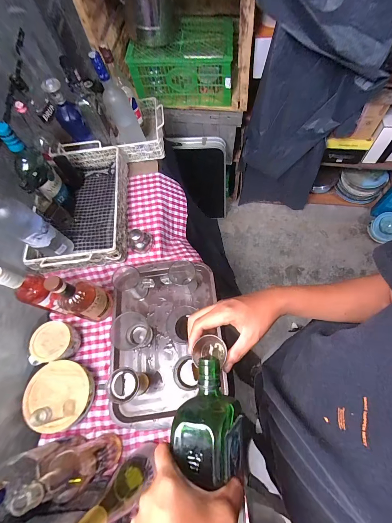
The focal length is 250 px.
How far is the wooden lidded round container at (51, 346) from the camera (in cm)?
64.9
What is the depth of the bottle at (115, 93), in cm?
76.5
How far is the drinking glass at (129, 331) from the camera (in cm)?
66.6
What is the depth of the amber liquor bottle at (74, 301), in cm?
62.8
